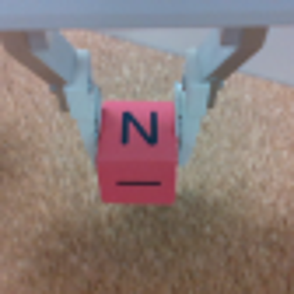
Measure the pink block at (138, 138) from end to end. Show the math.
Actual size: about 5.1 cm
Edges: (138, 103), (138, 201)
Size in pixels = 201 - 103 = 98 px
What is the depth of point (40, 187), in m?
0.223
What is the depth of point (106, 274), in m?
0.190
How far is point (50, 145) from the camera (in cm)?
24.3
